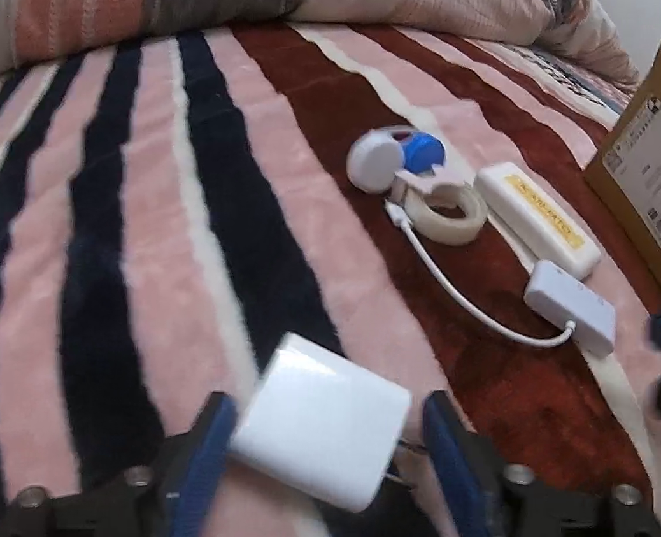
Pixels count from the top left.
<question>In the actual world, pixel column 305, row 227 is how far from pixel column 151, row 58?</question>
<answer>approx. 11.8 inches</answer>
<question>Tell me how far into the scene pixel column 276, row 413 sits, measured from the camera.</question>
<answer>approx. 4.0 inches</answer>
<question>Depth to pixel column 305, row 227, please.</question>
<answer>approx. 6.8 inches</answer>
